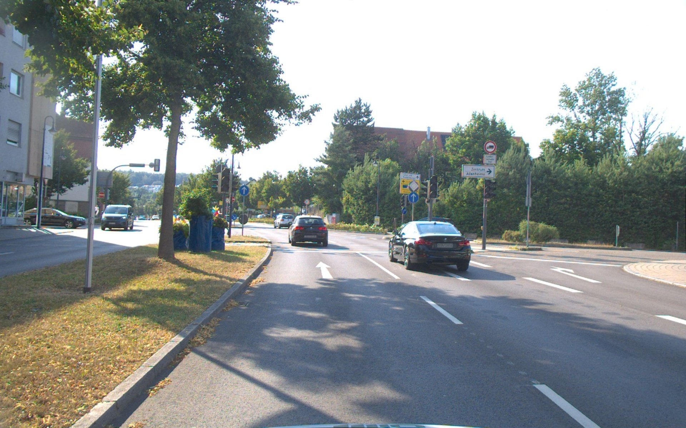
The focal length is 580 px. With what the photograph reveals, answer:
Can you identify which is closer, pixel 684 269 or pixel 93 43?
pixel 93 43

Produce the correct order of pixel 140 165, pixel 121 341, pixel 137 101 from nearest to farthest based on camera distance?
pixel 121 341
pixel 137 101
pixel 140 165

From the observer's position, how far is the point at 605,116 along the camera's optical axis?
224 feet

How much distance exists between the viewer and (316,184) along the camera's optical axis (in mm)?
69071

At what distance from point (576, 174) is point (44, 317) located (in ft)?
138

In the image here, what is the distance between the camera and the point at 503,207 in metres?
46.6

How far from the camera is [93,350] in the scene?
19.1 ft

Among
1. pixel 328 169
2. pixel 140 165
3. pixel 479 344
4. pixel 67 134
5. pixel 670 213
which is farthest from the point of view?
pixel 328 169

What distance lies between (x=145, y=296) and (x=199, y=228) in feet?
32.3

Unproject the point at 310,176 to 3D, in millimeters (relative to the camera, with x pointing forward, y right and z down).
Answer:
(70177, -4643, -3975)

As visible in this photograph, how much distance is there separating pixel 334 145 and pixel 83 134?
3028cm

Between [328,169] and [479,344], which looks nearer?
[479,344]

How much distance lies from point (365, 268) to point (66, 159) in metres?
49.4

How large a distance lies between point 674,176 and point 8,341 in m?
43.3

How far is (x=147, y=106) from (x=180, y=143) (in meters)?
2.16

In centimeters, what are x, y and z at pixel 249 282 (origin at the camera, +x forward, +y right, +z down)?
(1267, -219, 151)

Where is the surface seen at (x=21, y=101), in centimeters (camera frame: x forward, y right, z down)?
(3383, -1918, -613)

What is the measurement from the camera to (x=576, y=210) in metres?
43.6

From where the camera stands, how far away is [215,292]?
10.2 m

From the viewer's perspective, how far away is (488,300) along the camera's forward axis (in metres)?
10.6

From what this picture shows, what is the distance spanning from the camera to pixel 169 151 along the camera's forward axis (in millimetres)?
15712

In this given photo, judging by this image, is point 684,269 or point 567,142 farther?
point 567,142

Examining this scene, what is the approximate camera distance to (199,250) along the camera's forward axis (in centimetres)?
1944
